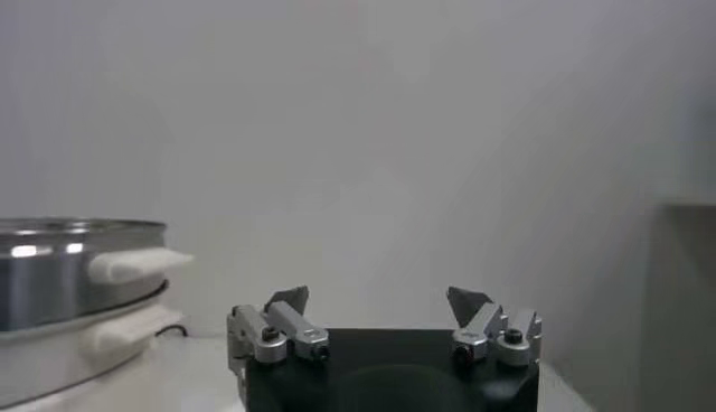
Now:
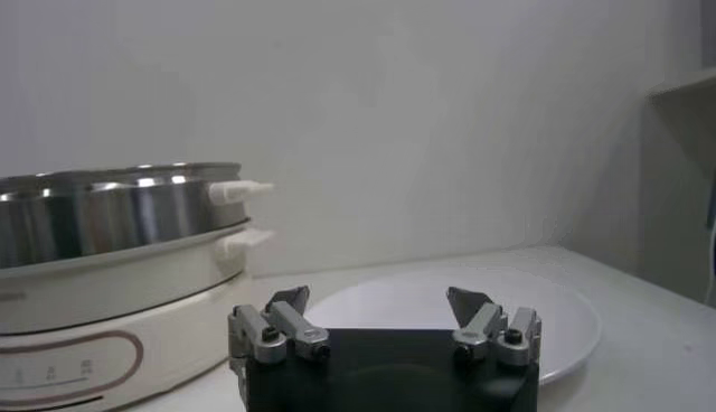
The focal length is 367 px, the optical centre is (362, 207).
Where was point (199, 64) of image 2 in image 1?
[178, 98]
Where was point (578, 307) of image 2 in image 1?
out of view
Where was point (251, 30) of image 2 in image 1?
[238, 72]
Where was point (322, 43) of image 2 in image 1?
[310, 96]
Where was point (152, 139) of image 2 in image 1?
[115, 167]
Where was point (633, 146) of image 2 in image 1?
[640, 259]
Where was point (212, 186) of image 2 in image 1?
[94, 260]
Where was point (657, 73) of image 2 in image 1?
[673, 183]
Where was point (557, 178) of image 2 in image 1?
[549, 282]
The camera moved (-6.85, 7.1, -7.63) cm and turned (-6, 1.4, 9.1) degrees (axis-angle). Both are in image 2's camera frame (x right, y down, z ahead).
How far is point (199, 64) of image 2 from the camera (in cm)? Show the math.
In image 1: (178, 98)
Lens distortion: small
With the camera's turn undone = (178, 98) rotated by (6, -1.4, -9.1) degrees = (141, 86)
Parallax in x = 141 - 199 = -58 px
Pixels from centre = 141 - 362 = -221 px
Depth = (focal length * move right - pixels from centre * move ahead) / parallax = (367 * (-6.85) - (-221) * (-7.63)) / (-58) = (-2513.95 - 1686.23) / (-58) = -4200.18 / (-58) = 72.4 cm
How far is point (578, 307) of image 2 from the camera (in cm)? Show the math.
In image 1: out of view, so can't triangulate
Depth ≈ 38.5 cm
